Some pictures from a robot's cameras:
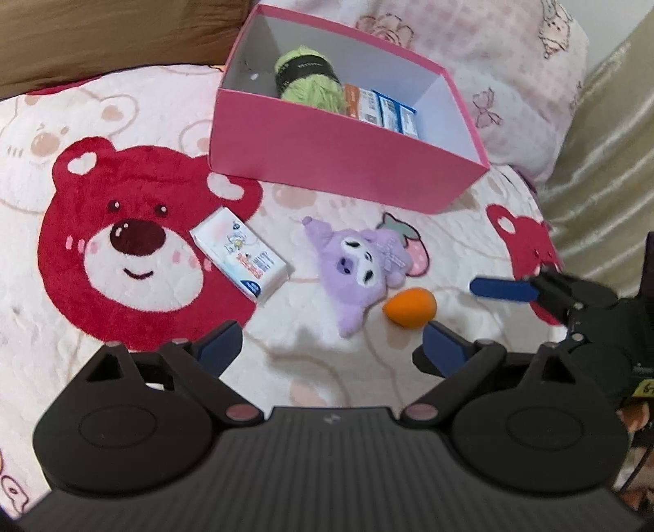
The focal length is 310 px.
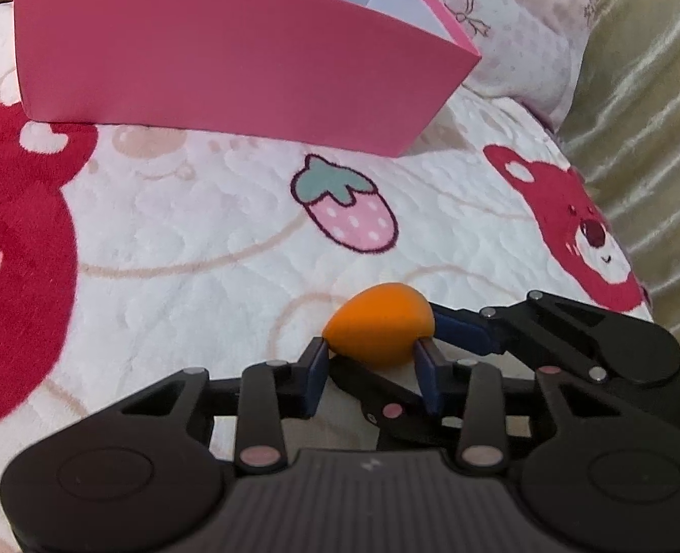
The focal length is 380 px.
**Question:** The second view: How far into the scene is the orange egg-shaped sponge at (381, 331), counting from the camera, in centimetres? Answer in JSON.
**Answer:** {"answer_cm": 15.5}

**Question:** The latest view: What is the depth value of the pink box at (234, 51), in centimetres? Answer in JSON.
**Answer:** {"answer_cm": 17.4}

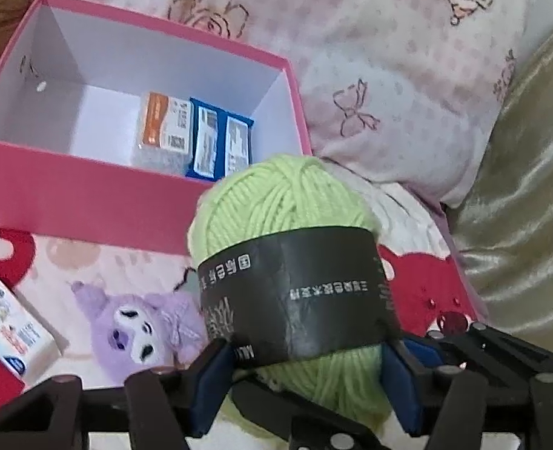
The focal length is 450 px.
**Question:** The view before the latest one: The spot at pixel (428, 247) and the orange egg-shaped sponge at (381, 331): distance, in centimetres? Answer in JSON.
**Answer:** {"answer_cm": 10.9}

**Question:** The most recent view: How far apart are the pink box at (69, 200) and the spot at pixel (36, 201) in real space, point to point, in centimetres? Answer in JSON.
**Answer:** {"answer_cm": 2.9}

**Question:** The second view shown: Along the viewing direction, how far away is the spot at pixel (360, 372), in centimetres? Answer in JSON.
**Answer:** {"answer_cm": 15.4}

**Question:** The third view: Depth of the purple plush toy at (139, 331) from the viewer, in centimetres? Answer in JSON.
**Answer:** {"answer_cm": 32.1}

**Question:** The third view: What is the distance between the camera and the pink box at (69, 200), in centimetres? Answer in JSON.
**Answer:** {"answer_cm": 32.5}

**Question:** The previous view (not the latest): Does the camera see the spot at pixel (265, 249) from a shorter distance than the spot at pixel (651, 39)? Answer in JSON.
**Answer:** {"answer": true}

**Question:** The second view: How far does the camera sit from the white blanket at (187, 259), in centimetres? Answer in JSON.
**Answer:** {"answer_cm": 17.8}

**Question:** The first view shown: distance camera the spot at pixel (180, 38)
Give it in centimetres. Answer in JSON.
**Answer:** {"answer_cm": 29.0}

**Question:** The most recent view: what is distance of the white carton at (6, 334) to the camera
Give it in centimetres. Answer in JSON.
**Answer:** {"answer_cm": 28.5}

